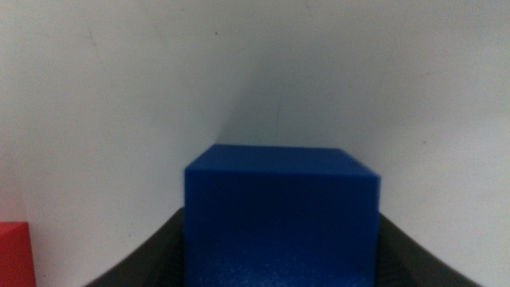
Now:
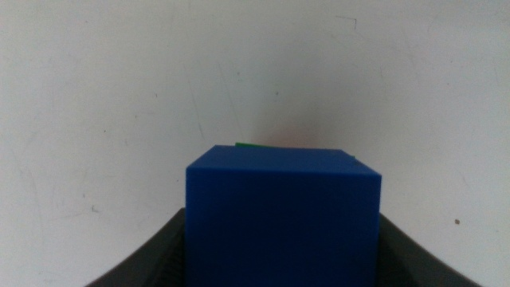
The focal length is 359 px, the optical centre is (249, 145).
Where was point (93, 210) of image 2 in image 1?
out of view
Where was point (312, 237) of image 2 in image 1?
moved
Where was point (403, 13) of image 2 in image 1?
out of view
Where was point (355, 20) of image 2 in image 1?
out of view
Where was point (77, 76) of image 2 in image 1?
out of view
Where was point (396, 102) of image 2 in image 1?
[158, 67]
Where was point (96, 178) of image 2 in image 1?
out of view
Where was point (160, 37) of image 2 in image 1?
out of view
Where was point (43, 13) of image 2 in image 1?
out of view
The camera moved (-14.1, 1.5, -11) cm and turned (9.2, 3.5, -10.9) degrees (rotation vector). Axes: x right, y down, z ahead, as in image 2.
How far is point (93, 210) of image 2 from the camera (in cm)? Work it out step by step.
Match in image 1: out of view, so can't triangulate
Depth ≈ 23.5 cm
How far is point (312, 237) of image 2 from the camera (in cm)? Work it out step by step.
Match in image 1: it moved, so can't triangulate
Depth ≈ 11.2 cm
